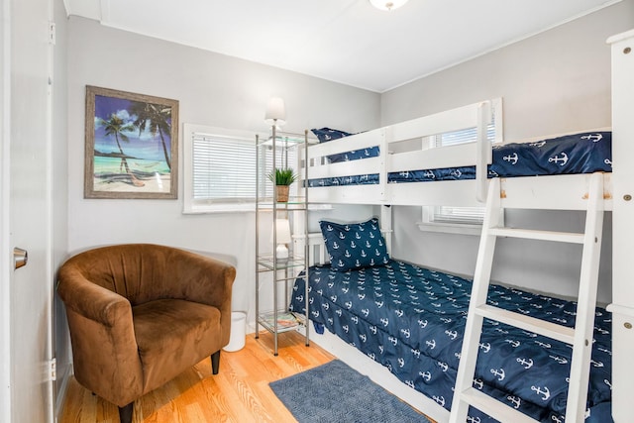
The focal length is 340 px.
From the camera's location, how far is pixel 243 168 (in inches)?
119

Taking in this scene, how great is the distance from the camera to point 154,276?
7.85 ft

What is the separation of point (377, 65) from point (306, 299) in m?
2.17

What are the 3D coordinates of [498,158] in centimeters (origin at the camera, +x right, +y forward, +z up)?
(88, 165, 26)

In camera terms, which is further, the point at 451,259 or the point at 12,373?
the point at 451,259

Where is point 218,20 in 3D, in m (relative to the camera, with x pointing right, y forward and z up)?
(-0.68, 2.34, 1.31)

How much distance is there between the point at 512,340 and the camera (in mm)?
1559

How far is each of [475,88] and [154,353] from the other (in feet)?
10.0

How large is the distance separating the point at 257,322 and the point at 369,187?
151 centimetres

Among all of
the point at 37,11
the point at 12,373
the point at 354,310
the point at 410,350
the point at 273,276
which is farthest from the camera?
the point at 273,276

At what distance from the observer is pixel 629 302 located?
3.65 ft

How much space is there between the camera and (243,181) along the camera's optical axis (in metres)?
3.03

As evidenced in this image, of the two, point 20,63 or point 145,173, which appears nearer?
point 20,63

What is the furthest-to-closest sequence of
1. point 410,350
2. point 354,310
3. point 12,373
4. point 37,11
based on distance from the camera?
point 354,310, point 410,350, point 37,11, point 12,373

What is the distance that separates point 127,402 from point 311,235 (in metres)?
1.96

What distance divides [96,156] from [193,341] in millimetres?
1446

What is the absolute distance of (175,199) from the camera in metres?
2.66

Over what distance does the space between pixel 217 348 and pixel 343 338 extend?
0.86m

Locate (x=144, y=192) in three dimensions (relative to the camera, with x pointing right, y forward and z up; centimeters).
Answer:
(-128, 253, 14)

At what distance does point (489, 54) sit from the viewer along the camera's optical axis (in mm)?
2793

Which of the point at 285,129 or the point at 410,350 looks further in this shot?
the point at 285,129

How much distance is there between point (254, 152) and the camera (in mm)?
3066

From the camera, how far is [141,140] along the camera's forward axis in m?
2.52
